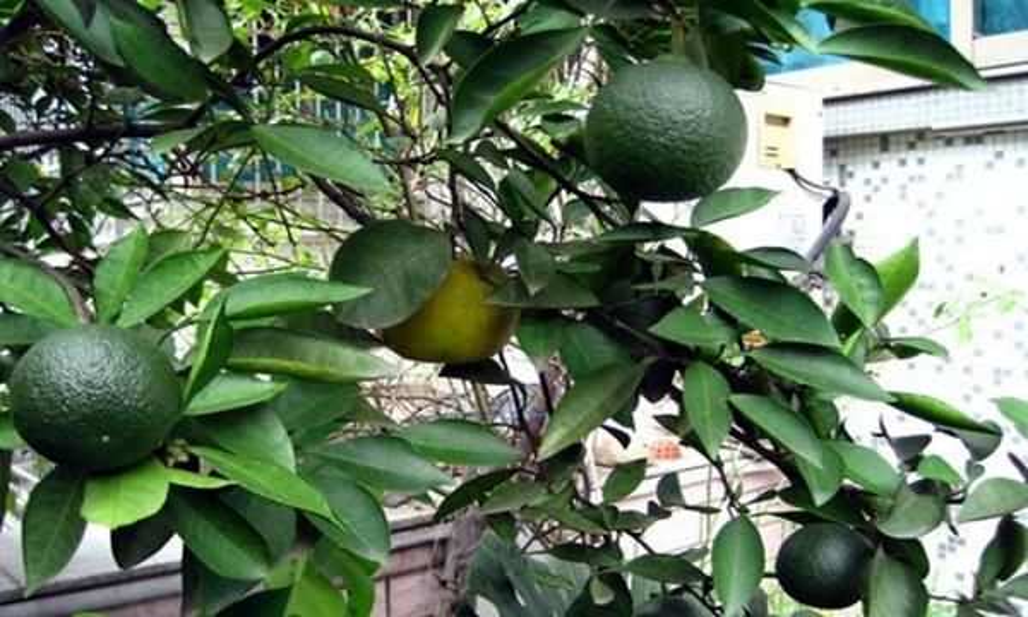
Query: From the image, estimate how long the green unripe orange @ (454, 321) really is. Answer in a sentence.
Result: The overall length of the green unripe orange @ (454, 321) works out to 0.066 meters.
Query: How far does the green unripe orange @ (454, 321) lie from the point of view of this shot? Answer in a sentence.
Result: In this image, the depth of the green unripe orange @ (454, 321) is roughly 0.819 meters.
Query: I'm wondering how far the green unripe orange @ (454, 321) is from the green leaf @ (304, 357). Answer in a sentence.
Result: The green leaf @ (304, 357) and the green unripe orange @ (454, 321) sit about 0.141 meters from each other.
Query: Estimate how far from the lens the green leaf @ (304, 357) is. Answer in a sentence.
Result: The green leaf @ (304, 357) sits 0.692 meters from the camera.
